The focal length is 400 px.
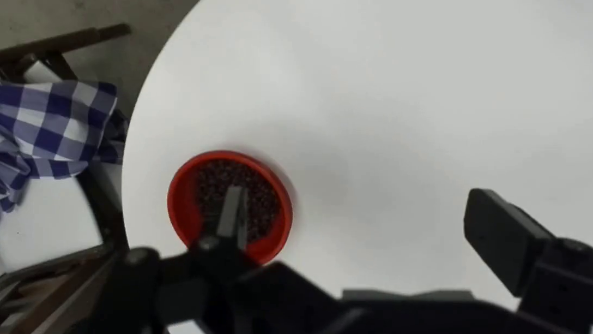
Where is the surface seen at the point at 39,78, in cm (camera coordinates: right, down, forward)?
(-66.0, -22.8, 99.7)

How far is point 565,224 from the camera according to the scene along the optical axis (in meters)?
0.49

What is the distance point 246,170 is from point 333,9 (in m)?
0.22

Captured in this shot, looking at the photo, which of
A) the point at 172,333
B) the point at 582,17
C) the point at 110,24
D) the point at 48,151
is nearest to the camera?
the point at 582,17

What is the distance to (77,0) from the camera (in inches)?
55.72

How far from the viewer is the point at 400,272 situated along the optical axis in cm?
56.9

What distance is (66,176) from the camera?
2.809 feet

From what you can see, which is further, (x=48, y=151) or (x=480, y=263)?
(x=48, y=151)

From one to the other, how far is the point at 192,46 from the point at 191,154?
0.488 feet

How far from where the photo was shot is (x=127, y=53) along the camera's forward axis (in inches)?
57.38

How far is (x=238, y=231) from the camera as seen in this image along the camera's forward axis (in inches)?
4.97

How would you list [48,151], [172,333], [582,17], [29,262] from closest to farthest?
1. [582,17]
2. [172,333]
3. [48,151]
4. [29,262]

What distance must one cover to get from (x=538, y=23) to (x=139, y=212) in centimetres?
58.0

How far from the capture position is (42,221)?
3.141 ft

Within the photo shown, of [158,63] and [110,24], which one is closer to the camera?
[158,63]

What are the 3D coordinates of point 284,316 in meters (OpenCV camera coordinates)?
(-0.003, 0.031, 0.083)

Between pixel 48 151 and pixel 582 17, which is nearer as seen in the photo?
pixel 582 17

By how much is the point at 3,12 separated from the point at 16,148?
1.04 m

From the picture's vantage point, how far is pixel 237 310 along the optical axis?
0.321ft

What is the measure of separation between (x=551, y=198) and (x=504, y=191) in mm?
51

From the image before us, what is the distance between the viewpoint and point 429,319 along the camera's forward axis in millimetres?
92

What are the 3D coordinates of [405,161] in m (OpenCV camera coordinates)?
(0.135, -0.007, 0.502)

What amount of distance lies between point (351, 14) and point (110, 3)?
49.76 inches
